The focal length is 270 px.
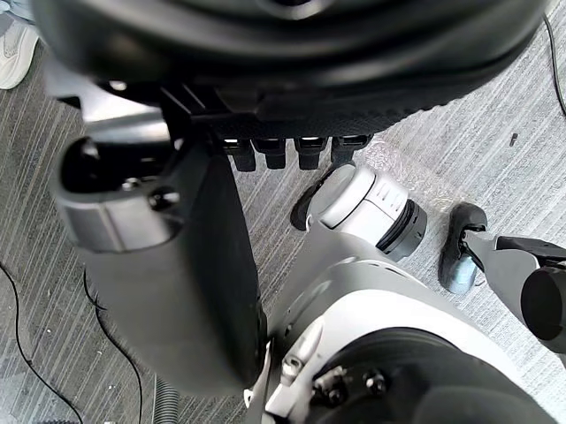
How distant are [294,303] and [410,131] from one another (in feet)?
1.806

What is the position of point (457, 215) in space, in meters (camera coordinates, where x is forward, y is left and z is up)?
(0.566, -0.356, 0.003)

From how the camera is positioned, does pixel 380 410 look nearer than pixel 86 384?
Yes

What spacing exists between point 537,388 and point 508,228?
1.361ft

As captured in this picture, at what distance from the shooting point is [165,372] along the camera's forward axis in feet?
0.218

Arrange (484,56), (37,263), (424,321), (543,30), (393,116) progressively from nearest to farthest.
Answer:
1. (484,56)
2. (393,116)
3. (424,321)
4. (543,30)
5. (37,263)

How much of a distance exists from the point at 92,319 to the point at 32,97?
0.677 m

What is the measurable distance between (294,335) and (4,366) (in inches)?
57.20

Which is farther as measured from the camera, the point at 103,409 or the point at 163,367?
the point at 103,409

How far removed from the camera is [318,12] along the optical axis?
3.9cm

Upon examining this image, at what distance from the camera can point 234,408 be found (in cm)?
79.9

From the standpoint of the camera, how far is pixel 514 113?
53.8 cm

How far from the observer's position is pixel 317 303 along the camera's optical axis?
0.110 m

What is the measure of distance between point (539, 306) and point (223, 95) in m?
0.407

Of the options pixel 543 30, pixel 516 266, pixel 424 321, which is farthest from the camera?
pixel 543 30

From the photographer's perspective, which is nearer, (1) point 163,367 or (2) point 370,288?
(1) point 163,367

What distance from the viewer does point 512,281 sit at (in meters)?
0.357

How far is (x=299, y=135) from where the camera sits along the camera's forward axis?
0.080m

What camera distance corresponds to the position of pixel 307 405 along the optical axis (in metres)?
0.091

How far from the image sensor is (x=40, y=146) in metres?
0.774

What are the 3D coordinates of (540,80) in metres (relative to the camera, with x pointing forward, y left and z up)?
(0.522, -0.499, 0.269)

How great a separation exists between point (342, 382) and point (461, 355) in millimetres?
37

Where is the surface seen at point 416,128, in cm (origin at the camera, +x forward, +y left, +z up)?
(56.8, -27.2, 18.6)
